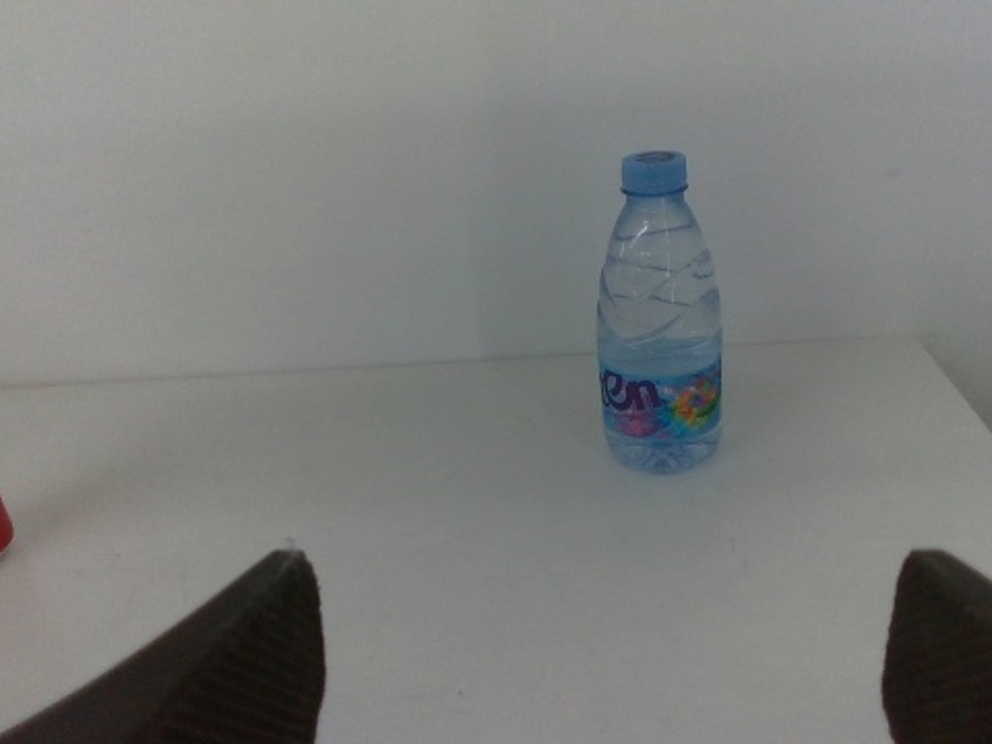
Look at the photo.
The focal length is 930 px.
Operator: Side of the bottle at (660, 302) with respect to the end effector: left or right? Use a full sentence.
Robot: In this image, the bottle at (660, 302) sits on the gripper's right.
Operator: How much does the wrist need to advance for the fingertips to be even with the bottle at (660, 302)? Use a full sentence.
Robot: Counting only the direction the gripper points, the bottle at (660, 302) is ahead of the jaw tips by 34.5 centimeters.
